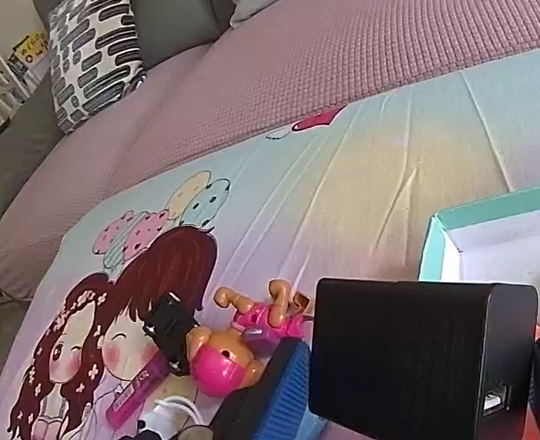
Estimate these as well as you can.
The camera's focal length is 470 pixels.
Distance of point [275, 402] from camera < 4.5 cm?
Nope
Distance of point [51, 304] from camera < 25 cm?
Nope
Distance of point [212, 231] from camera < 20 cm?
Nope
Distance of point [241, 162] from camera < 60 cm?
Yep
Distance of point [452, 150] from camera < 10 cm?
Nope
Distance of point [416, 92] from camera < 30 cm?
Nope
